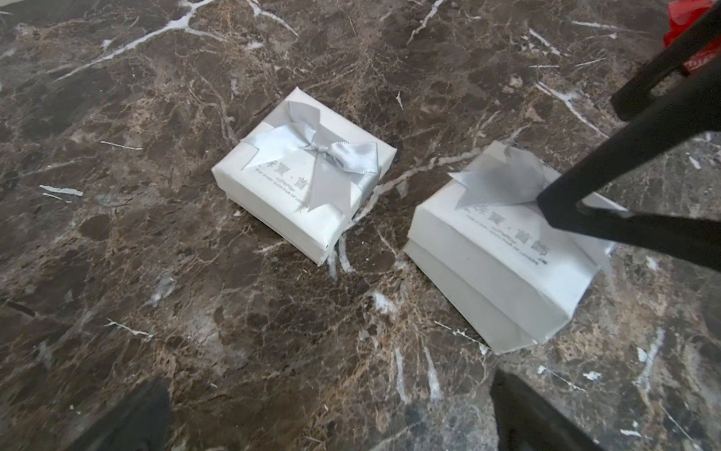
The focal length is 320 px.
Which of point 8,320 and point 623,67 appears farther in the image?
point 623,67

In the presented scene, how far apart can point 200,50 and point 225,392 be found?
0.235 metres

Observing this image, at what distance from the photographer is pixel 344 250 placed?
197 millimetres

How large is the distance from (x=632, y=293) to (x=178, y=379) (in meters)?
0.266

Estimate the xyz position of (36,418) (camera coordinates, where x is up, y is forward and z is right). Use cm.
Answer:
(-8.1, 13.6, -14.6)

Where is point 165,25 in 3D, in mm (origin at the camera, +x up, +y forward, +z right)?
(157, 249, -164)

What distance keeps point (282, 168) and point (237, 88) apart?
0.357 ft

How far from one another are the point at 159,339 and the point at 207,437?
5.0 centimetres

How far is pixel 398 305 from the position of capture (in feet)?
0.623

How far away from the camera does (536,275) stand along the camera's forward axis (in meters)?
0.148

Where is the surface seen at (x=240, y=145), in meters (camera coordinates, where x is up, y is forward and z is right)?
(0.041, 0.170, -0.066)

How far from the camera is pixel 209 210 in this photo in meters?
0.191

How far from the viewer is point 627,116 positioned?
18.9 centimetres

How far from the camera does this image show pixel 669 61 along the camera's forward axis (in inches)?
6.59

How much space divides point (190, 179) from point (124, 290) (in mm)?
71

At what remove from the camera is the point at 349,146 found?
0.583 feet

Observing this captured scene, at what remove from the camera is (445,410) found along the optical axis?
0.565 feet

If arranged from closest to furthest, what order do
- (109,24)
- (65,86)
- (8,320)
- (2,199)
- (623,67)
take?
(8,320), (2,199), (65,86), (109,24), (623,67)

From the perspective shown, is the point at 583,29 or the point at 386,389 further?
the point at 583,29

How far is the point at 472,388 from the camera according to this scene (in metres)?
0.179

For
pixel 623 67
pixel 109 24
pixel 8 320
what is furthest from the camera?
pixel 623 67

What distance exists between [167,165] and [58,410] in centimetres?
13.1

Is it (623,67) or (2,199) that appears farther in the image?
(623,67)
